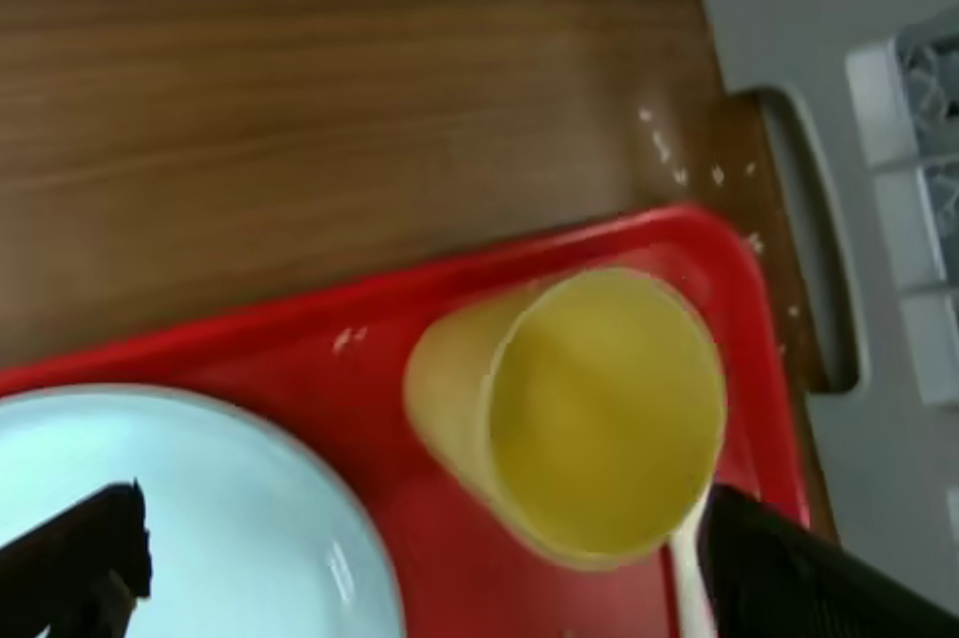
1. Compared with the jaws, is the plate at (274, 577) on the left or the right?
left
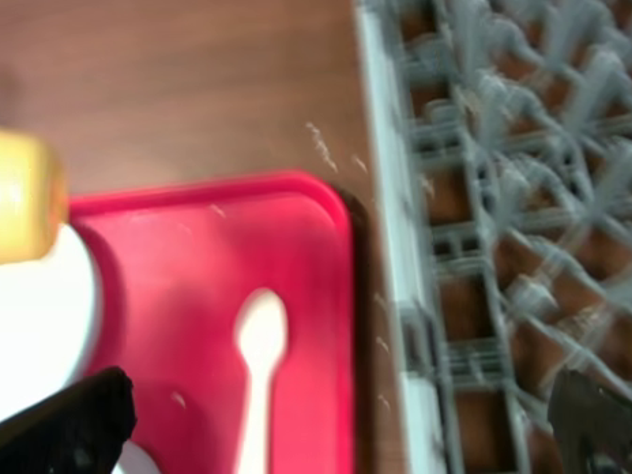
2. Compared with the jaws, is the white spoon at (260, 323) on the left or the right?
left
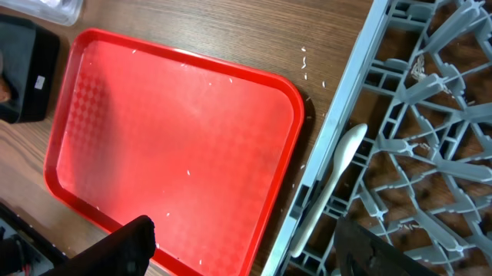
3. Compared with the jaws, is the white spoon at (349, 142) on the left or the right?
right
